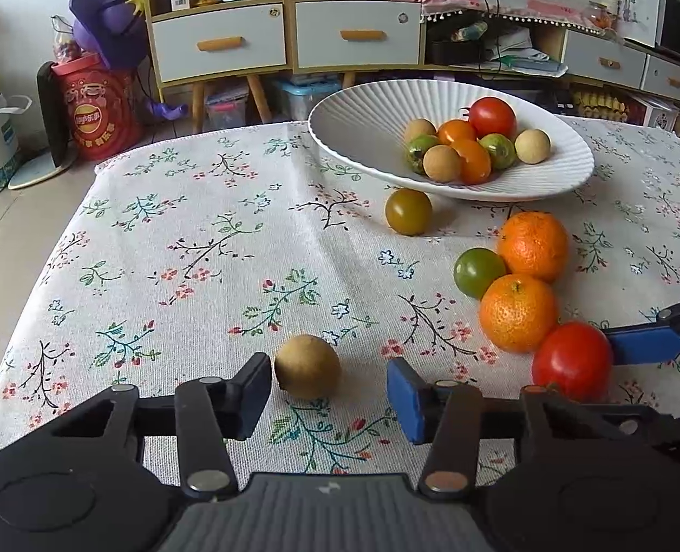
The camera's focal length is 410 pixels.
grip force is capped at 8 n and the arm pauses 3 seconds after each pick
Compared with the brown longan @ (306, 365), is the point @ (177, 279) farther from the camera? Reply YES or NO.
YES
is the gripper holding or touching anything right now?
it doesn't seem to be gripping anything, though a small round tan fruit sits between its open fingers, right by the left one.
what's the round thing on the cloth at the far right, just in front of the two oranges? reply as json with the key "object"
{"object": "red tomato"}
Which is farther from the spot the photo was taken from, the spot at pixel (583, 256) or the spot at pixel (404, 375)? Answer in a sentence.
Comparing how far the spot at pixel (583, 256) and the spot at pixel (404, 375) are from the camera, the farther is the spot at pixel (583, 256).
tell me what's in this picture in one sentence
a black gripper with open fingers reaches over a table with a floral cloth, where small round fruits and tomatoes lie loose and in a white ribbed dish, with cabinets behind.
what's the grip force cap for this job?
8 n
